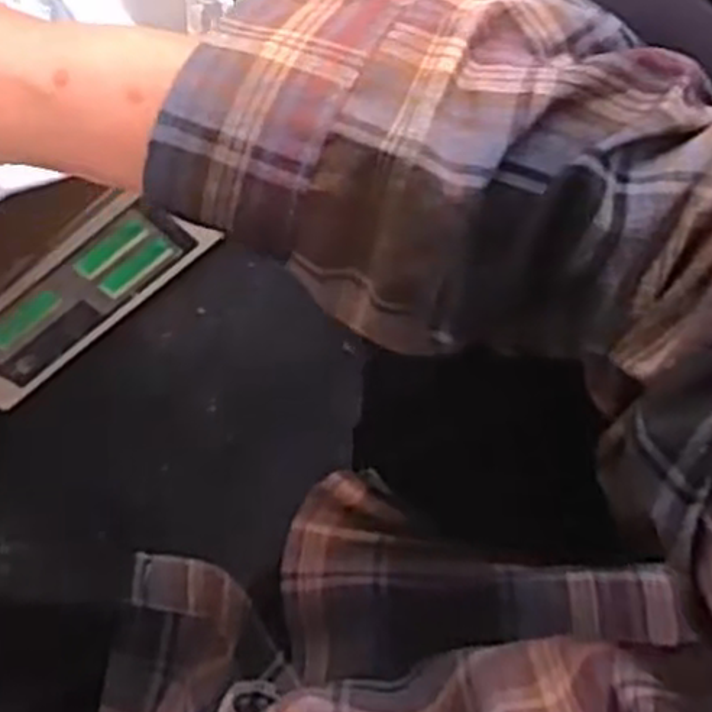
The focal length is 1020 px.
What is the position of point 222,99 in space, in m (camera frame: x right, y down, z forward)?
(-0.035, -0.067, 0.256)

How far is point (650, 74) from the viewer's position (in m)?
0.257

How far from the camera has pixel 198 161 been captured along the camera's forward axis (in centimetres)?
26.1

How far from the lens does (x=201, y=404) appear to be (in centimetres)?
81.0

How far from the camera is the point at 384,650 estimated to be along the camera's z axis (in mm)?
415

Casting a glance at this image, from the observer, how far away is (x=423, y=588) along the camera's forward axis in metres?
0.422

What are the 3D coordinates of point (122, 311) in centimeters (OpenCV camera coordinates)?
(-17.9, -3.3, 76.5)

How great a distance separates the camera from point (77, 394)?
796 millimetres

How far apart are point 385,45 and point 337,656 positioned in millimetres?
253

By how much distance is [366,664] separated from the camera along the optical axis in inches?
16.39

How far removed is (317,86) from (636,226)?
0.082 metres

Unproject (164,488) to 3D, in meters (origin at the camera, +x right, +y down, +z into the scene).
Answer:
(-0.157, 0.105, 0.836)

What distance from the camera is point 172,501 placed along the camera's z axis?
838 millimetres

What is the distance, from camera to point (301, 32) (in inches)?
10.13

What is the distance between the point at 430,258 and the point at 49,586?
0.678m
